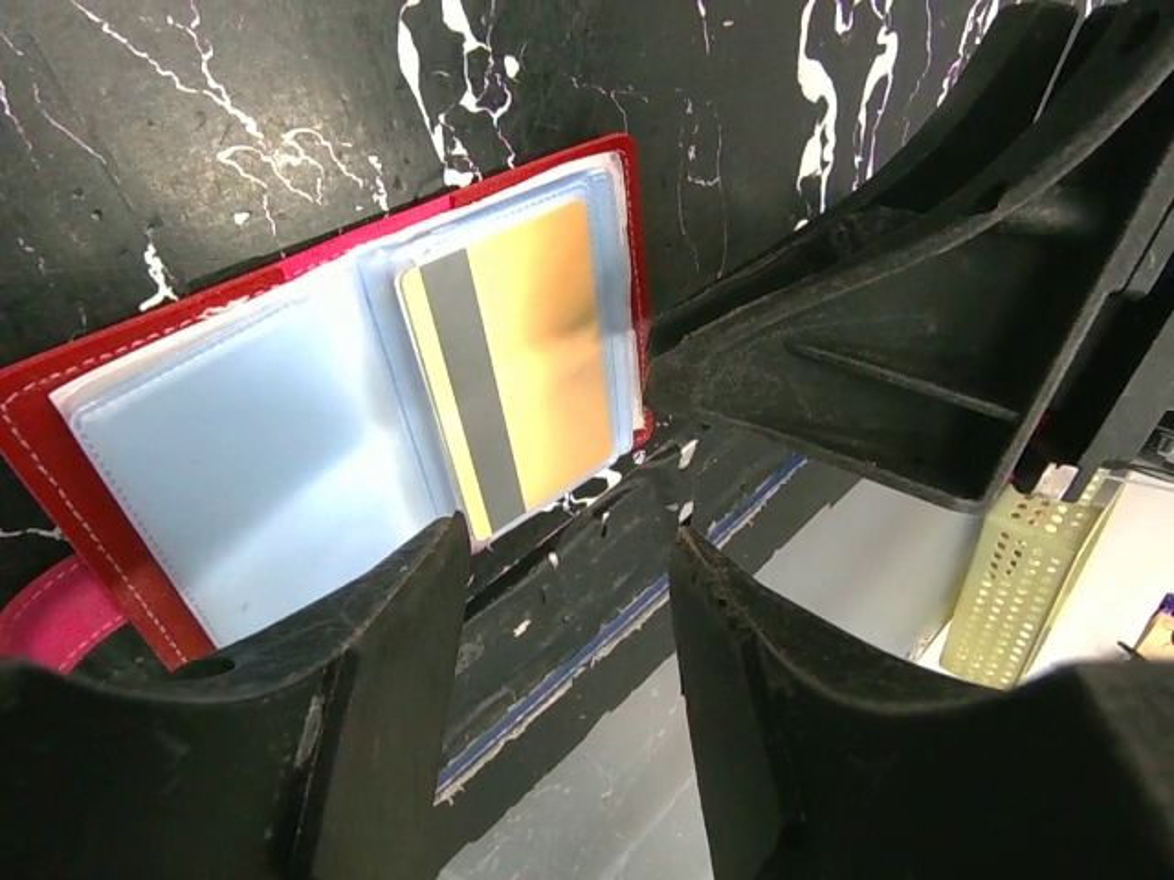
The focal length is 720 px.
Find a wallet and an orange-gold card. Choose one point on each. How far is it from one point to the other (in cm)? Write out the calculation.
Wallet: pixel (239, 448), depth ≈ 15.0 cm
Orange-gold card: pixel (503, 312), depth ≈ 18.1 cm
Offset in the image plane ≈ 6.2 cm
Depth offset = 18.1 − 15.0 = 3.1 cm
Distance = √(offset in the image plane² + depth offset²) = √(6.2² + 3.1²) = 6.9 cm
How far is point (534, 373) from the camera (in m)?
0.197
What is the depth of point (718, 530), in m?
0.338
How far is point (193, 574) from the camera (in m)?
0.153
